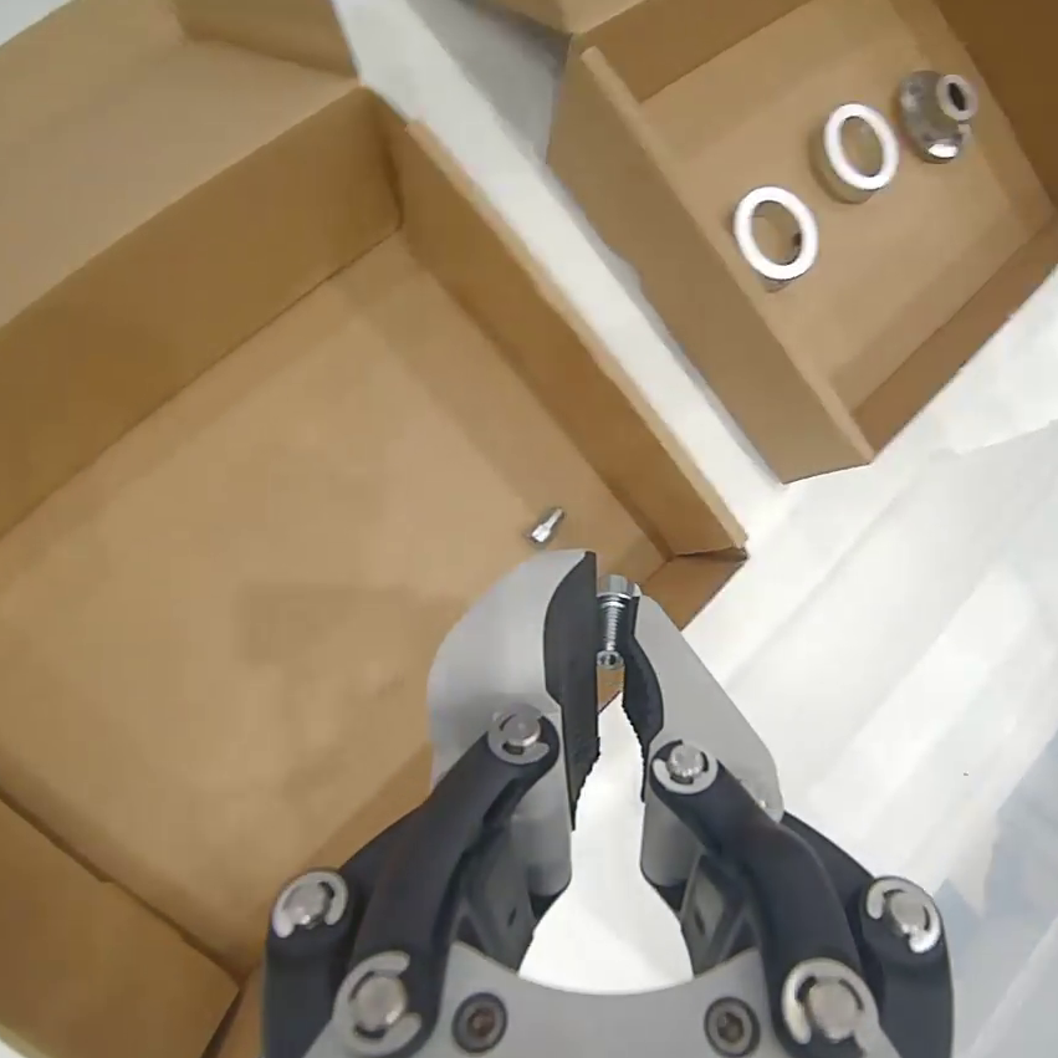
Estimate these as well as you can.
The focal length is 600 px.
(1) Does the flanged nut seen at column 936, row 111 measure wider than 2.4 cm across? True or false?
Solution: True.
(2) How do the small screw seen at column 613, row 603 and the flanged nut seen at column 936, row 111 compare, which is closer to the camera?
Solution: small screw
